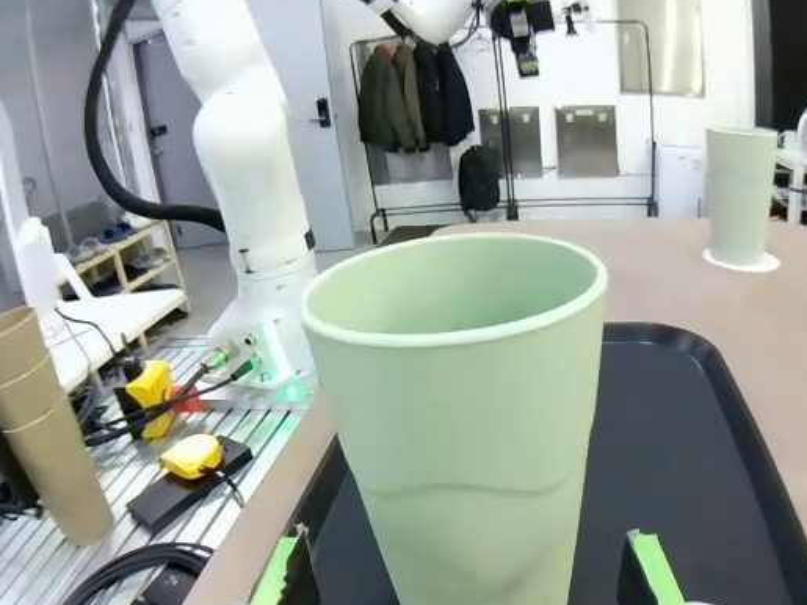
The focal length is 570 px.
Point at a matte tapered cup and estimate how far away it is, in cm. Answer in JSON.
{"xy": [448, 342], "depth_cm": 12.1}
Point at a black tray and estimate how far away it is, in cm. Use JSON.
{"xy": [679, 464], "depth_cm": 31.6}
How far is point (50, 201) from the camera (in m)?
2.497
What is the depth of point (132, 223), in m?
2.975
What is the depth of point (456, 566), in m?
0.166
